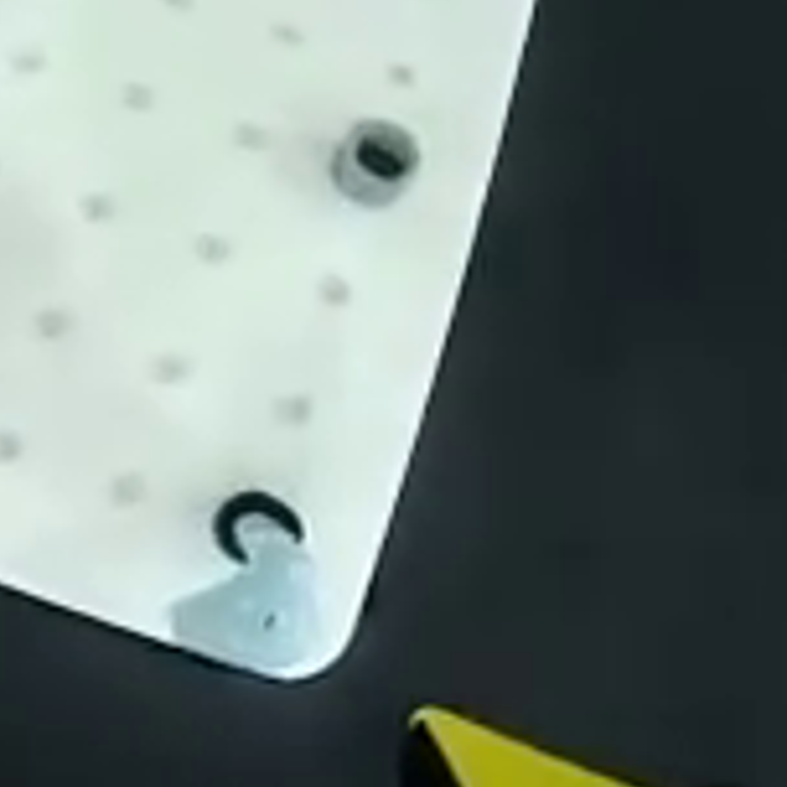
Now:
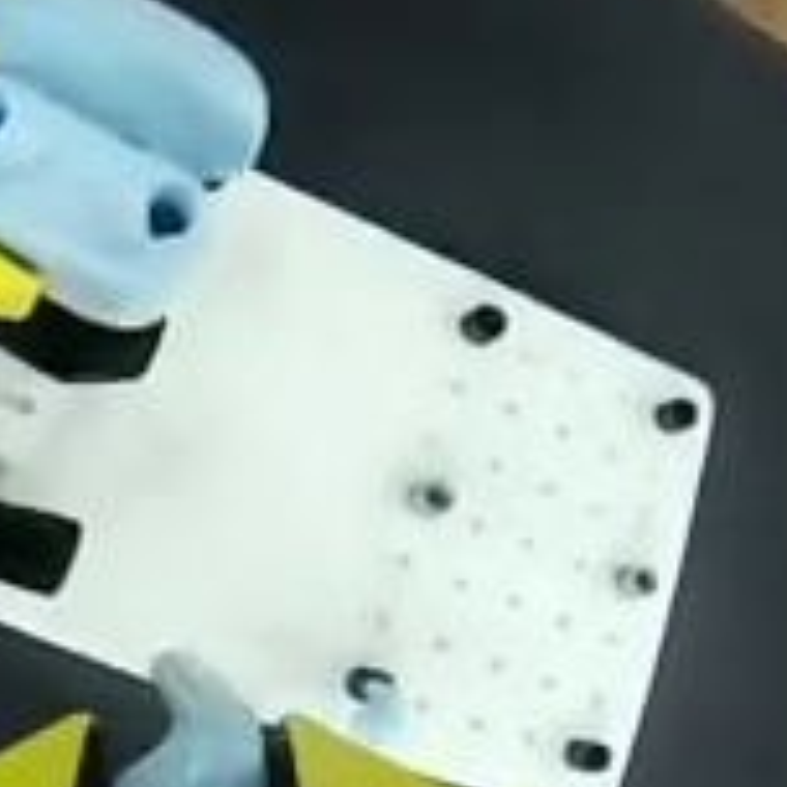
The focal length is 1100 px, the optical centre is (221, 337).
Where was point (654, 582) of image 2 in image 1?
[414, 170]
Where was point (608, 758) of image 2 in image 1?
[298, 526]
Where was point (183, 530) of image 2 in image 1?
out of view
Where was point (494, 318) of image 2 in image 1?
out of view
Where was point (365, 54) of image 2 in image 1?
out of view
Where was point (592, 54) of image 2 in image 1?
out of view
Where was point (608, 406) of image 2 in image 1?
out of view
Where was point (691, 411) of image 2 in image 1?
out of view
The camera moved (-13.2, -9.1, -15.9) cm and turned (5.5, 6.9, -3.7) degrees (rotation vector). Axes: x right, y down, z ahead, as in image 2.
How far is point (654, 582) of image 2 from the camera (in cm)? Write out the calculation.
Match in image 1: (414, 170)
Lens distortion: too large to triangulate
Depth ≈ 33.5 cm
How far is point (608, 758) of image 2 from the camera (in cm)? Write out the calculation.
Match in image 1: (298, 526)
Lens distortion: too large to triangulate
Depth ≈ 31.3 cm
